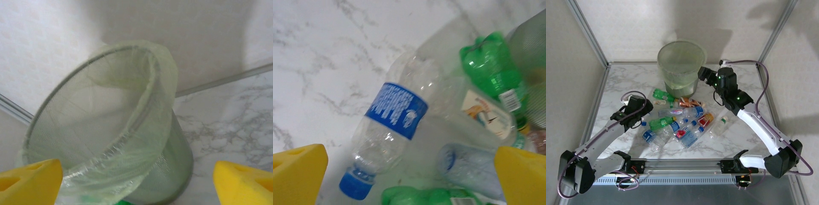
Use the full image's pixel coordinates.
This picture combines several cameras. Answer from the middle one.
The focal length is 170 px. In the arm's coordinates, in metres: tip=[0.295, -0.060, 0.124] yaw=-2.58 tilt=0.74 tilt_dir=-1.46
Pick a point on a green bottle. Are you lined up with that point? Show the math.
Green bottle: at (492, 71)
Where the gripper would land if it went straight down: (385, 142)
Error right in the picture ~ 0.132 m
Error up in the picture ~ 0.084 m
Picture right, in the arm's axes = (cos(yaw), sin(yaw)) = (cos(-2.58), sin(-2.58)) = (-0.846, -0.533)
Picture up, in the arm's axes = (-sin(yaw), cos(yaw)) = (0.533, -0.846)
Move = error right * picture right + error up * picture up = 0.132 * (-0.846, -0.533) + 0.084 * (0.533, -0.846) = (-0.067, -0.141) m
New position = tip + move = (0.295, -0.060) + (-0.067, -0.141) = (0.228, -0.201) m
Distance to move = sqrt((-0.067)**2 + (-0.141)**2) = 0.156 m
Lined up (within 0.02 m)? 0.156 >= 0.02, so no
